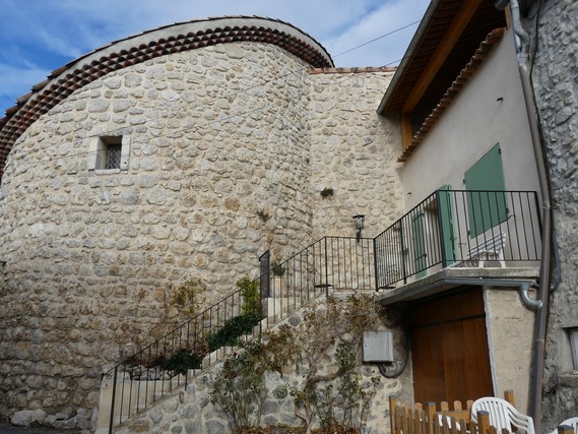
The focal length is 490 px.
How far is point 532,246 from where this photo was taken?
6163 mm

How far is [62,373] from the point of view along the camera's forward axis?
8.11 metres

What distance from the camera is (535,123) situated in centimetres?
577

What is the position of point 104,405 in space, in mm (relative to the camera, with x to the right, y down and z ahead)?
(-2613, 2655, 6721)

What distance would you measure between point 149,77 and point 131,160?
1760 mm

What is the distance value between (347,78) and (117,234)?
22.5ft

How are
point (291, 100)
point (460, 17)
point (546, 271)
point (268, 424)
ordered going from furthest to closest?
point (291, 100) → point (460, 17) → point (268, 424) → point (546, 271)

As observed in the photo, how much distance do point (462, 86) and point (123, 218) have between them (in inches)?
250

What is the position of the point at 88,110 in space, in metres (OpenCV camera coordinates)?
(-3.92, -2.09, 9.42)

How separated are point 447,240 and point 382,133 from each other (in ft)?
14.2

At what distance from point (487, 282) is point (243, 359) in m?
3.37

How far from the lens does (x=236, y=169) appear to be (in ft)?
32.0

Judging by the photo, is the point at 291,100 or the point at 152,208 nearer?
the point at 152,208

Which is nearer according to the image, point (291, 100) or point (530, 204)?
point (530, 204)

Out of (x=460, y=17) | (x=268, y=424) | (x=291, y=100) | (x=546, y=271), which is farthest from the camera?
(x=291, y=100)

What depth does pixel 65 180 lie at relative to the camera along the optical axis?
29.9 ft

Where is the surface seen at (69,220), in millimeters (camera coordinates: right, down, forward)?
(-4075, 56, 8868)

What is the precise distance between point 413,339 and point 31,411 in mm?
6385

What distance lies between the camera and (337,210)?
37.3 ft

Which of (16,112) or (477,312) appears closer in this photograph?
(477,312)

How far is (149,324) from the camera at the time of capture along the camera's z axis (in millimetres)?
8361

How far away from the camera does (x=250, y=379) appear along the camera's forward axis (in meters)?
6.75

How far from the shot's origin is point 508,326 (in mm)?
5402
